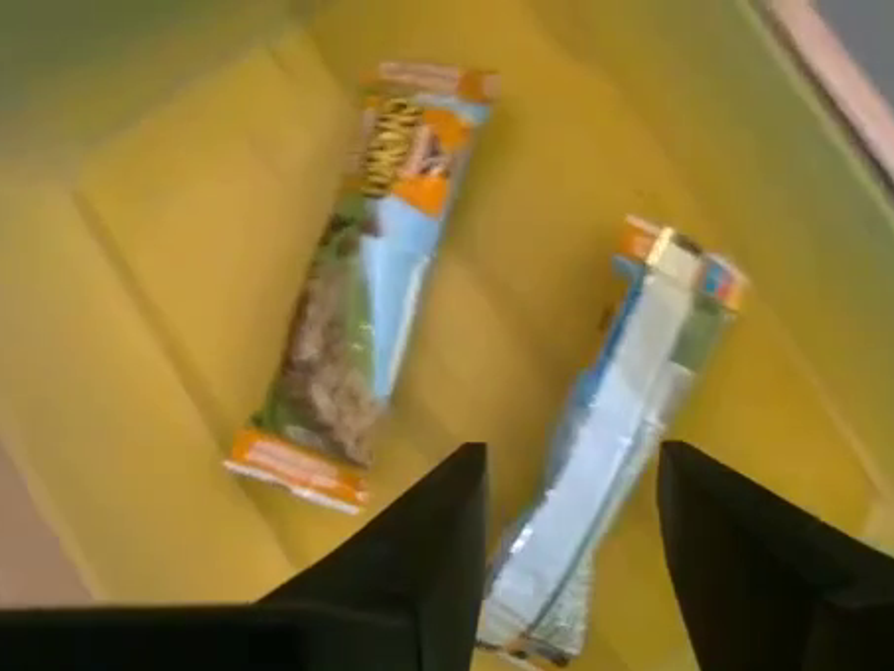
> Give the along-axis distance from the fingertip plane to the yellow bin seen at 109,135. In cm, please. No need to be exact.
About 12cm.
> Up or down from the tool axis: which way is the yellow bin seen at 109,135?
Up.
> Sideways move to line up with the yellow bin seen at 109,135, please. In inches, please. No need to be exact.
5in left.
